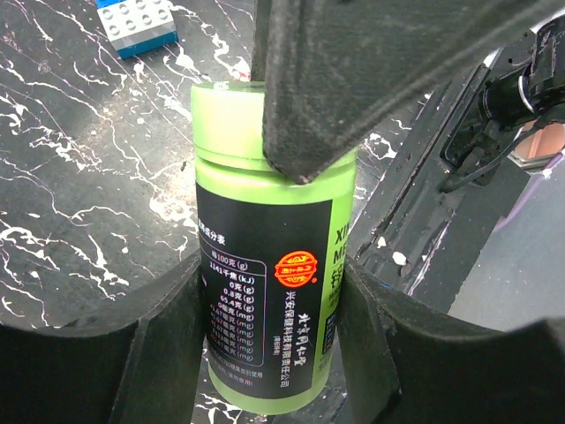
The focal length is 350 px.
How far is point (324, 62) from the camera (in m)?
0.062
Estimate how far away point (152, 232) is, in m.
0.363
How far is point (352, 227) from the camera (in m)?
0.399
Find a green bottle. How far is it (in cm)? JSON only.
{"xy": [274, 233], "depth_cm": 9.2}
